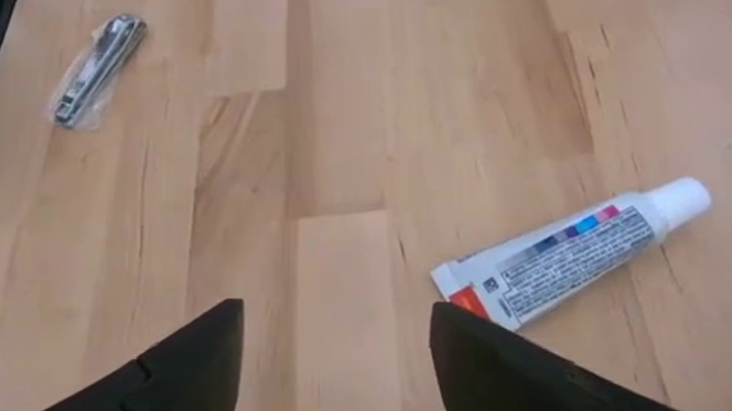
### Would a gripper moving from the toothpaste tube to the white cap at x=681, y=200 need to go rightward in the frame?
Yes

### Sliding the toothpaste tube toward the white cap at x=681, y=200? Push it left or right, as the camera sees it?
Right

